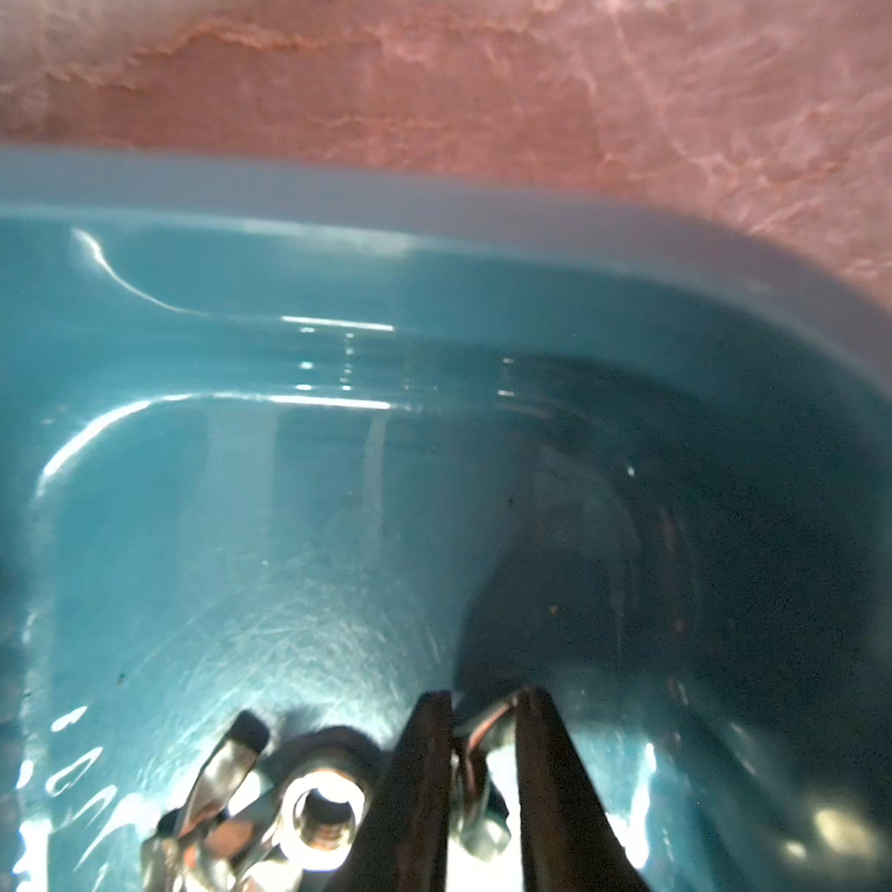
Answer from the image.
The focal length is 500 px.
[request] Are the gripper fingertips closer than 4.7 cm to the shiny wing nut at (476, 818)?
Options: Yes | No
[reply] Yes
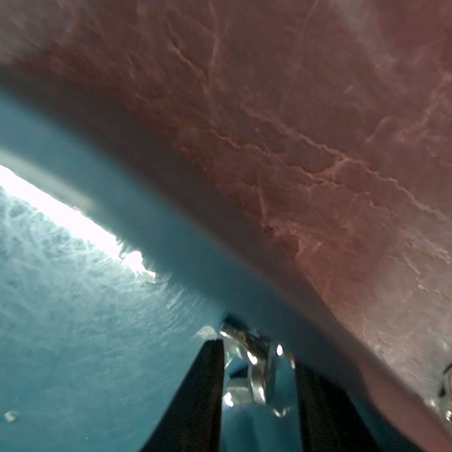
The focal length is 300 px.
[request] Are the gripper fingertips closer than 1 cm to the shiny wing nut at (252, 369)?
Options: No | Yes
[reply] No
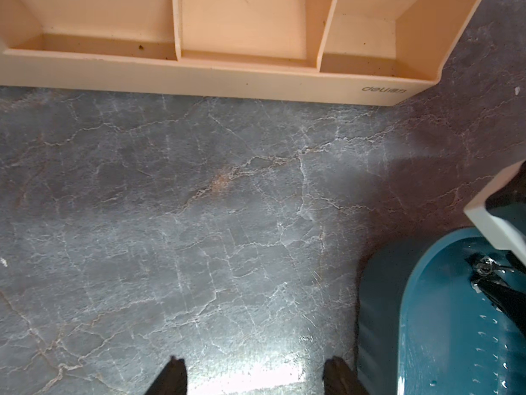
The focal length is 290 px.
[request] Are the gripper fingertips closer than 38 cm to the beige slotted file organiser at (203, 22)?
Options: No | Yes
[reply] Yes
